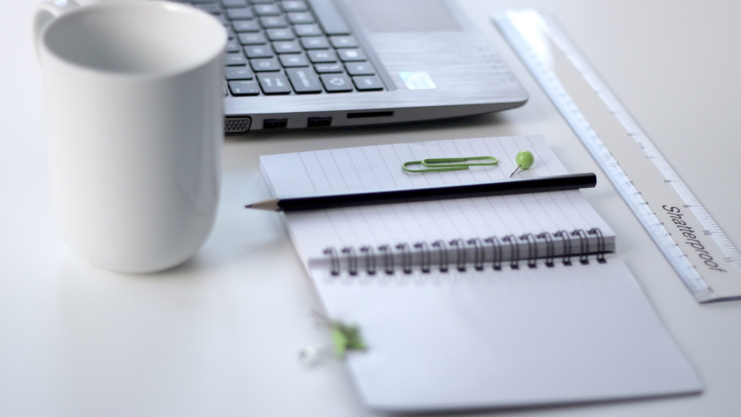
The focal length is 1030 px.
the green paperclip longest visible dimension (millimetres) = 48
the spiral wire binding at (461, 252) measured width (millimetres) = 12
the spiral notebook span across (millimetres) = 130
longest extent of the black pencil (millimetres) = 164
physical length of the spiral wire binding at (461, 252) (millimetres) = 124
